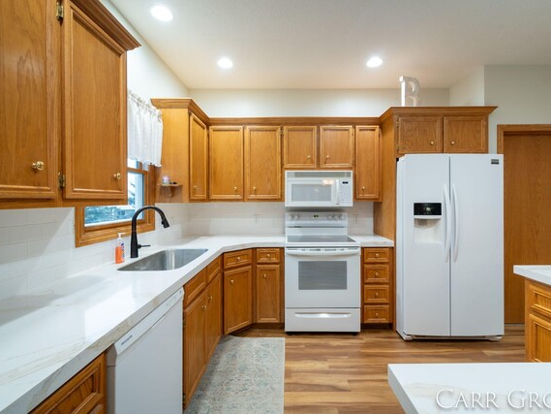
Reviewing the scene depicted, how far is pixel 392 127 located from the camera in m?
2.76

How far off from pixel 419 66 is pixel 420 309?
98.1 inches

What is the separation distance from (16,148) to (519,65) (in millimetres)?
4103

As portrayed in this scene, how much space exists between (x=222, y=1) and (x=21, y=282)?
2.06m

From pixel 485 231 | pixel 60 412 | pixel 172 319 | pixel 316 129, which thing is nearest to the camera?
pixel 60 412

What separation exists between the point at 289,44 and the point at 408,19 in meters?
0.98

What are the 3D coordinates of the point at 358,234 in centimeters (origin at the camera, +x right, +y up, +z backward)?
(108, -35, -336)

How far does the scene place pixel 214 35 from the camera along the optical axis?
7.49 ft

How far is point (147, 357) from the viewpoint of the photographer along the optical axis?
116cm

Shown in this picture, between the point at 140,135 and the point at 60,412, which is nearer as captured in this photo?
the point at 60,412

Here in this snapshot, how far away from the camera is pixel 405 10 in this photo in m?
1.92

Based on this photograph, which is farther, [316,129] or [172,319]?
[316,129]

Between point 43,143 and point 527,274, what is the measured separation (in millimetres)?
2447

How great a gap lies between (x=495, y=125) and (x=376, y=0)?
1.96 metres

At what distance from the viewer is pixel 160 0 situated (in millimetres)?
1897

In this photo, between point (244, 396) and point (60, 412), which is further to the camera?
point (244, 396)

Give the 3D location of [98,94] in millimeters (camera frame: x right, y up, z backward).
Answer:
(-821, 524, -1282)

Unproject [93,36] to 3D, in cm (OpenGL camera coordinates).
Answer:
(-82, 77, -125)

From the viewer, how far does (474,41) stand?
7.54 ft

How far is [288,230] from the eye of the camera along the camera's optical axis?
327cm

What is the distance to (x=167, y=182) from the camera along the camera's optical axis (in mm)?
2498

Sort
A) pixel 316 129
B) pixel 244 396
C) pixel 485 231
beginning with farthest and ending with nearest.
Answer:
pixel 316 129
pixel 485 231
pixel 244 396

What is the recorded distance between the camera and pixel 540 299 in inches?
57.0
